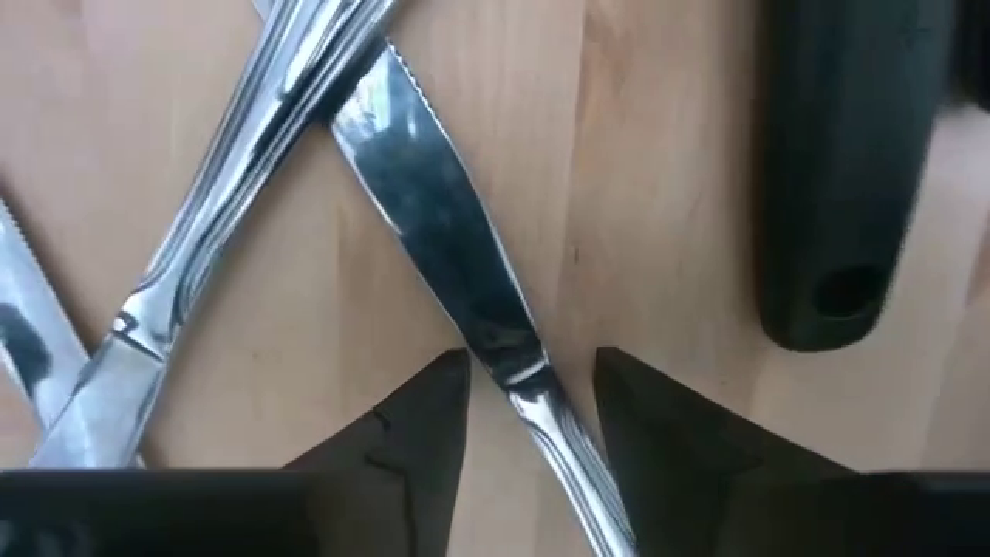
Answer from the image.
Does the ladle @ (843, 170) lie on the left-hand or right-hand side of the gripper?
Right.

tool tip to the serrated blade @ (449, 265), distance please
About 3.2 centimeters.

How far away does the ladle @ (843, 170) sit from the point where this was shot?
About 8.5 centimeters.

